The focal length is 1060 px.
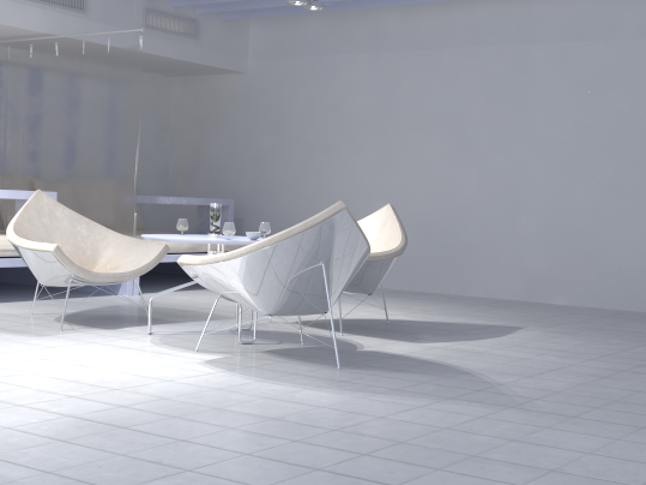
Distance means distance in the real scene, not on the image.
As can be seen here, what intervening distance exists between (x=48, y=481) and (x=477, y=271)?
675 centimetres

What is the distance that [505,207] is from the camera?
899 cm

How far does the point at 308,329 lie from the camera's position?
6.25 metres

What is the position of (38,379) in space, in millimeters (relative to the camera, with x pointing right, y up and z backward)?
(-1124, -543, -4180)

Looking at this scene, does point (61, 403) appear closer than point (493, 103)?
Yes

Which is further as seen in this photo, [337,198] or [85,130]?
[337,198]

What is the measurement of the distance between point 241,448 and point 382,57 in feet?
22.7

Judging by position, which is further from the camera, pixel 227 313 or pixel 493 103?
pixel 493 103

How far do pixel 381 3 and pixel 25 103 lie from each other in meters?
3.11

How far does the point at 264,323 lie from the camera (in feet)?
21.2

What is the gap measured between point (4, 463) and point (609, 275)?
6450 mm

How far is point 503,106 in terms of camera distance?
8.99 metres

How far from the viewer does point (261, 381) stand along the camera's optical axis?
439 centimetres

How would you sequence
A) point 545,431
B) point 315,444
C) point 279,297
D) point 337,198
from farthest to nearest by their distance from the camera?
1. point 337,198
2. point 279,297
3. point 545,431
4. point 315,444

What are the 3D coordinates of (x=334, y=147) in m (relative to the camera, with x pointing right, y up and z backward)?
(0.11, 0.89, -9.94)

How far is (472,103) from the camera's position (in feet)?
30.0

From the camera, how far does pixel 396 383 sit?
4.47 m

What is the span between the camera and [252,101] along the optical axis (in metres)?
10.5

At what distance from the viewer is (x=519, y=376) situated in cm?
482

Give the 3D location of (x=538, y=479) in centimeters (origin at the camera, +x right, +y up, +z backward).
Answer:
(60, -66, -297)

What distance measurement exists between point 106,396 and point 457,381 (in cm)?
155

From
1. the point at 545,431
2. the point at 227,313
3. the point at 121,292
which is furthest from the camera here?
the point at 121,292

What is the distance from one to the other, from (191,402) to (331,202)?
6216 millimetres
